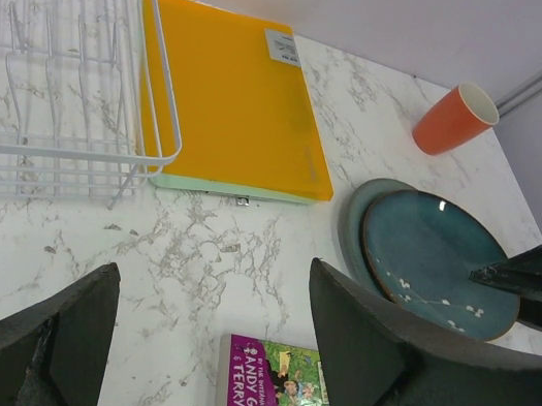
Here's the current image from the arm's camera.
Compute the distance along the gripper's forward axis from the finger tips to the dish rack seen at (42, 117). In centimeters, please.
about 26.7cm
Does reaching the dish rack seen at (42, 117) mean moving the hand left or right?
left
